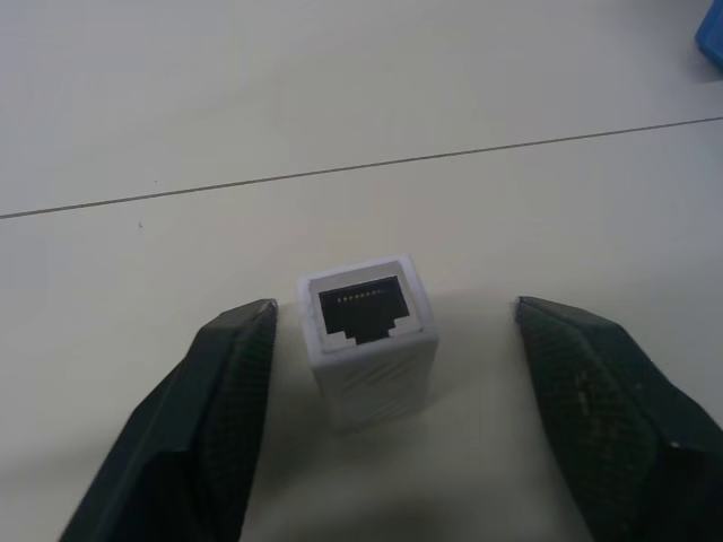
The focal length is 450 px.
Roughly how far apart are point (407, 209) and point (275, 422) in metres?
0.065

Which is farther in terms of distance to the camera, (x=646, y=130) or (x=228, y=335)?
(x=646, y=130)

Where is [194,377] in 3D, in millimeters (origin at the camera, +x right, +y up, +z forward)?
(-25, -16, 68)

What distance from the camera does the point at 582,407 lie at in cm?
7.1

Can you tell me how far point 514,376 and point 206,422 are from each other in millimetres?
63

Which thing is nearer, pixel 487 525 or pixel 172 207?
pixel 487 525

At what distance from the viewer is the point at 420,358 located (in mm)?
77

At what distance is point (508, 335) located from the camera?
0.099 metres

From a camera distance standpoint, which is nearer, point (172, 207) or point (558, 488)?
point (558, 488)

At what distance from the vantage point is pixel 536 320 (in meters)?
0.091

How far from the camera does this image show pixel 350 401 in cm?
8.0

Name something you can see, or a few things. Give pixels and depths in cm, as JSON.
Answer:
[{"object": "upright white coupler", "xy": [368, 340], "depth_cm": 7.3}]

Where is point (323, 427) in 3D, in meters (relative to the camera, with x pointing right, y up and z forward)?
(-0.008, -0.031, 0.089)

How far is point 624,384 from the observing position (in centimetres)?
6.3

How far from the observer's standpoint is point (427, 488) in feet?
0.271

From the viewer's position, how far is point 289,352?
98mm
